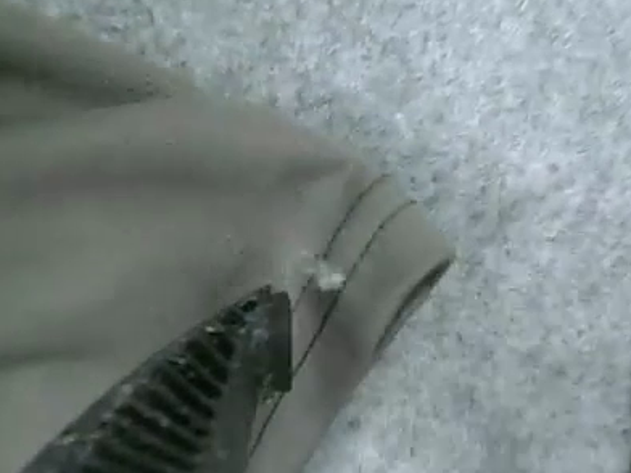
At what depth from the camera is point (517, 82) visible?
0.541ft

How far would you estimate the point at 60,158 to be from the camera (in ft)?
0.44

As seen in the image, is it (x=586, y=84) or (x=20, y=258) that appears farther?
(x=586, y=84)

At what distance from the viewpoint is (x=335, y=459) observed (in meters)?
0.18

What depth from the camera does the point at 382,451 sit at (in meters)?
0.18

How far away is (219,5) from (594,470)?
0.15m

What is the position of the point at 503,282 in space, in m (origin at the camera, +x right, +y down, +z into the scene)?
(0.045, 0.011, 0.174)

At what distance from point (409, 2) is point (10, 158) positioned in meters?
0.09

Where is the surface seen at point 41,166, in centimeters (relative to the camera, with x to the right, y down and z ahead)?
(-5.0, -1.3, 13.5)

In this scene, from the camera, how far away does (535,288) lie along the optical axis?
17.5cm

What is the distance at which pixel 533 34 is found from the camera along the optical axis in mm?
163

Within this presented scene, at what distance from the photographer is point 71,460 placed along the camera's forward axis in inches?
3.42

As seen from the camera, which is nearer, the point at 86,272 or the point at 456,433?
the point at 86,272

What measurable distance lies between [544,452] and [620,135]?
0.265 feet

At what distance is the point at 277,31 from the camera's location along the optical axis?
158 mm

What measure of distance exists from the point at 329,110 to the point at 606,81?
6.5 cm

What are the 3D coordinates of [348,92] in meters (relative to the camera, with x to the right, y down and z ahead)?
(0.007, -0.032, 0.162)

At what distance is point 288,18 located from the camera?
15.7cm

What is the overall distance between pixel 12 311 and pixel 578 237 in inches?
4.95

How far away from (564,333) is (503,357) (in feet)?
0.05
